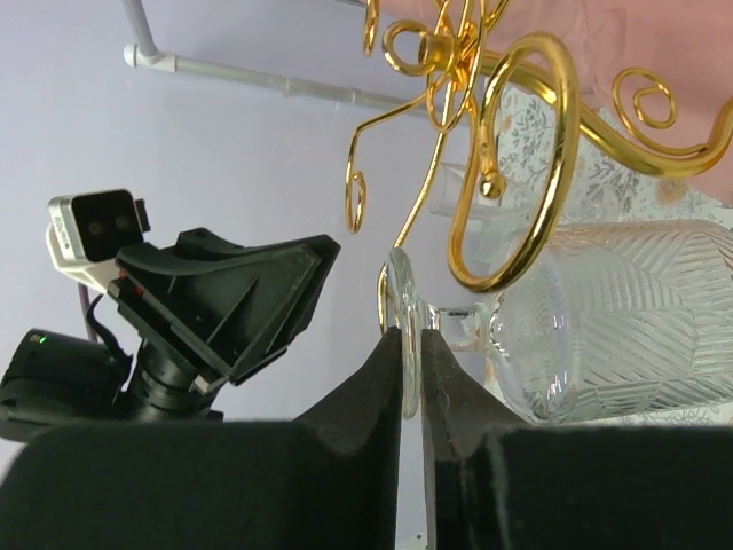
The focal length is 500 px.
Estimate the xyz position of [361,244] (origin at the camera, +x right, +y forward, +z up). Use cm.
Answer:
(-0.7, 82.1, 5.0)

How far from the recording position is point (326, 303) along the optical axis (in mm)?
803

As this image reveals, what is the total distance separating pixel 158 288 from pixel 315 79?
2.002ft

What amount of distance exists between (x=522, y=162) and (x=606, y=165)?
20.0 cm

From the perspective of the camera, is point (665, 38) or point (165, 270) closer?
point (165, 270)

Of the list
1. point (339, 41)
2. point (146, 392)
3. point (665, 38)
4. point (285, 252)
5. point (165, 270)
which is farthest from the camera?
point (339, 41)

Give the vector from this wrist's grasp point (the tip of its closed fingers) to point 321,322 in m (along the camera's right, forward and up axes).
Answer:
(-0.084, 0.651, -0.056)

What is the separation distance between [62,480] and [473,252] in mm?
857

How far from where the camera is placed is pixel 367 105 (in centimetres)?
80.7

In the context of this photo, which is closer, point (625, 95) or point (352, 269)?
point (625, 95)

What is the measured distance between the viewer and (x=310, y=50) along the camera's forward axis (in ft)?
2.667

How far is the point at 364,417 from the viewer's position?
81mm

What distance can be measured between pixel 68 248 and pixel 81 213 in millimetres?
23

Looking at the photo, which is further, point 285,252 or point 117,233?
point 117,233

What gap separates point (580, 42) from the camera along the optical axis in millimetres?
478

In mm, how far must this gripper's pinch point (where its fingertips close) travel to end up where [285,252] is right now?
129

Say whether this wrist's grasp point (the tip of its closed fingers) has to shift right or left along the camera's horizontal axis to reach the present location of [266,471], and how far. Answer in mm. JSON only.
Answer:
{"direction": "left", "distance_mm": 21}

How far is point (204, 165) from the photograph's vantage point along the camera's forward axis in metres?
0.772

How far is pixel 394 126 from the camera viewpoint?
841 millimetres

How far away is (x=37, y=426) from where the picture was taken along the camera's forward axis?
12.61 inches

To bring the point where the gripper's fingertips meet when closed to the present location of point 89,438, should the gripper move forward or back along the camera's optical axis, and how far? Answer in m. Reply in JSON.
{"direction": "back", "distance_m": 0.113}

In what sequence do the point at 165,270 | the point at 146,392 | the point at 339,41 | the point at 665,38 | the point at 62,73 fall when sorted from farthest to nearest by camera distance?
the point at 339,41
the point at 62,73
the point at 665,38
the point at 146,392
the point at 165,270

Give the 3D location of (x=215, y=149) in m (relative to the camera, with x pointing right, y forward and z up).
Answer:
(-0.226, 0.776, 0.190)

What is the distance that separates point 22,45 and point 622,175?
808 millimetres

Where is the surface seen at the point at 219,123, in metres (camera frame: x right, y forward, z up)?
(-0.221, 0.778, 0.230)

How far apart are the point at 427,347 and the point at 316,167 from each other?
718 mm

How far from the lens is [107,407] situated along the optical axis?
12.90 inches
